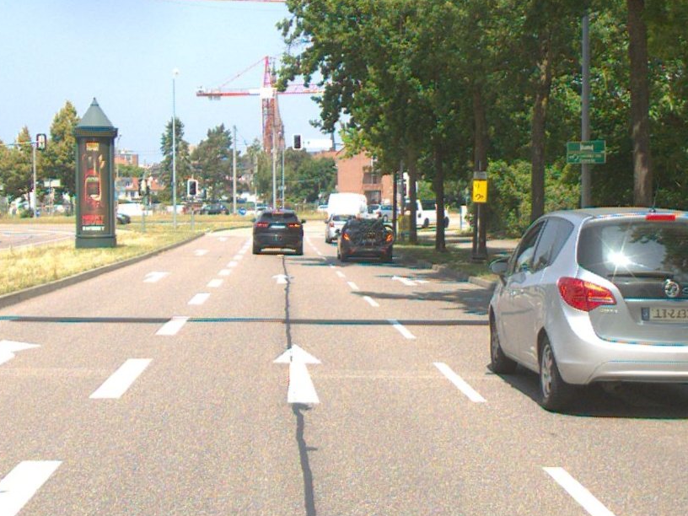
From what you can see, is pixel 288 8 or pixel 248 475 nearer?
pixel 248 475

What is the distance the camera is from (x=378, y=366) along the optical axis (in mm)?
13844

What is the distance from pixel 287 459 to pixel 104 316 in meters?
11.9

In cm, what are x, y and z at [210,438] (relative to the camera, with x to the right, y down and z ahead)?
(-91, 117, 934)

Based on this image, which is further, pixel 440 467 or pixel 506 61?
pixel 506 61

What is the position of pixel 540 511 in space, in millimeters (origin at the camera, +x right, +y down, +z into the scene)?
(1021, 1257, 7143)

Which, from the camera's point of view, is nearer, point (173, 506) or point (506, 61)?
point (173, 506)

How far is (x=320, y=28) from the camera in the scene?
39.6 m

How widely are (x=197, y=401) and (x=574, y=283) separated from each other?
316 centimetres

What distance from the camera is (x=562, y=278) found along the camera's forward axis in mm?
10476

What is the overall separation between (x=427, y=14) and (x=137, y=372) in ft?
85.9

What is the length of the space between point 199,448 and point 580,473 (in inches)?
96.7

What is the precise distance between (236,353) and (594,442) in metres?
6.16

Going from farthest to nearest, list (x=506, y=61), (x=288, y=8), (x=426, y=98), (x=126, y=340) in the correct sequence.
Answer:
1. (x=426, y=98)
2. (x=288, y=8)
3. (x=506, y=61)
4. (x=126, y=340)

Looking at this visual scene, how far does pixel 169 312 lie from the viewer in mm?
20961

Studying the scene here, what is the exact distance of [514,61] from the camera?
32.7 metres

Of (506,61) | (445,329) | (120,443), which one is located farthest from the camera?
(506,61)

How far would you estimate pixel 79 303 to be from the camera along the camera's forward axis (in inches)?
905

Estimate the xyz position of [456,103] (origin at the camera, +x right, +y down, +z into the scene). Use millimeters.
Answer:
(3818, -4997, 45948)

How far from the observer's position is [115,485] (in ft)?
25.1

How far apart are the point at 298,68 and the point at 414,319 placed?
2554 cm

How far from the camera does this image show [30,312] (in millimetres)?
20724

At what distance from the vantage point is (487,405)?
11.2m
